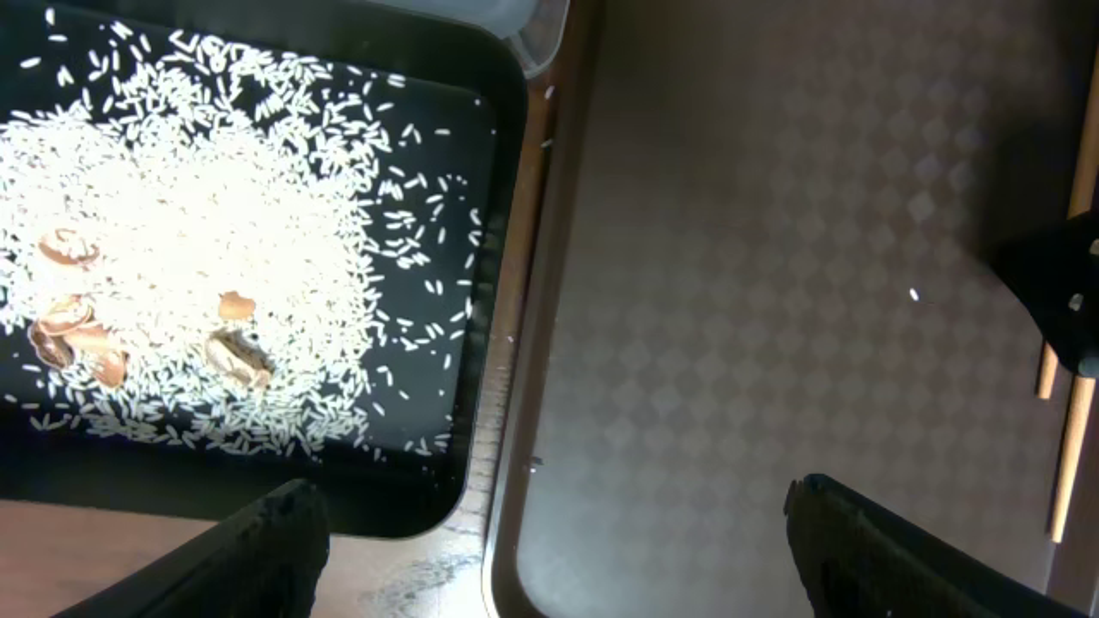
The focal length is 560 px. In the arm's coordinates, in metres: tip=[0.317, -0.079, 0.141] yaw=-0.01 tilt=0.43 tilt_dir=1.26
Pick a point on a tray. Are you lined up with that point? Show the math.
Tray: at (390, 488)
Where the gripper would land: (505, 372)
Error right in the image ≈ -0.049 m
Error up in the image ≈ -0.049 m
Image right, in the arm's axes = (cos(yaw), sin(yaw)) = (cos(-0.01), sin(-0.01)) = (1.000, -0.010)
Image up, in the arm's axes = (-sin(yaw), cos(yaw)) = (0.010, 1.000)
Move = error right * image right + error up * image up = -0.049 * (1.000, -0.010) + (-0.049) * (0.010, 1.000) = (-0.049, -0.049) m
Target = tip + move = (0.317, -0.079) + (-0.049, -0.049) = (0.268, -0.128) m
Length of the move = sqrt((-0.049)^2 + (-0.049)^2) = 0.069 m
Lined up (within 0.02 m)? 0.069 >= 0.02, so no
